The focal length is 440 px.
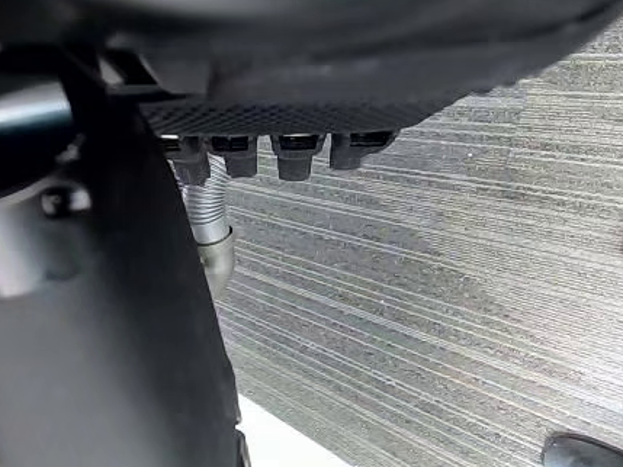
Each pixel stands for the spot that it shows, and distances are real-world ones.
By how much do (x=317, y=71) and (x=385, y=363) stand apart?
715 mm

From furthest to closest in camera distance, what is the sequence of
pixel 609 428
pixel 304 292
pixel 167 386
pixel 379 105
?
pixel 304 292 → pixel 609 428 → pixel 379 105 → pixel 167 386

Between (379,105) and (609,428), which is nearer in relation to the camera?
(379,105)

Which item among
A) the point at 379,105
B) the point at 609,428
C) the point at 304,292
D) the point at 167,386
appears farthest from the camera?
the point at 304,292

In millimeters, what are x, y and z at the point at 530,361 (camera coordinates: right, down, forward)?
(294, 175, 622)

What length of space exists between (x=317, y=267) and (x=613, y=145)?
44.9cm

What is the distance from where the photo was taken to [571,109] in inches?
23.99

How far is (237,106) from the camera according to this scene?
0.240ft

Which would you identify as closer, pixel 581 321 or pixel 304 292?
pixel 581 321

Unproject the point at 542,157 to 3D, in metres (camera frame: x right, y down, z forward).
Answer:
(0.302, -0.100, 0.624)

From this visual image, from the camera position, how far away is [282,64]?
57 mm

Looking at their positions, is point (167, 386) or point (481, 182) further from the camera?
point (481, 182)

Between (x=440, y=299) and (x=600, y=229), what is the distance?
216 millimetres

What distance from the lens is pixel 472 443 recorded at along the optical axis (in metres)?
0.655

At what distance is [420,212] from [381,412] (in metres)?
0.334

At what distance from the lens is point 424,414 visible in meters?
0.692

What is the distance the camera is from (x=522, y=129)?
0.638 meters

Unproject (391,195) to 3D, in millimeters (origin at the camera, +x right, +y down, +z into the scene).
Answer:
(126, -61, 730)

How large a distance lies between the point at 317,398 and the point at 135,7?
81.3 centimetres

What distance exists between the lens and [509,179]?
2.114 ft

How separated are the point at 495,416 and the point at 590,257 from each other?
0.822 feet

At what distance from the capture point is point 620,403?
569 millimetres

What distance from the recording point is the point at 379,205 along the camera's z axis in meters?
0.740
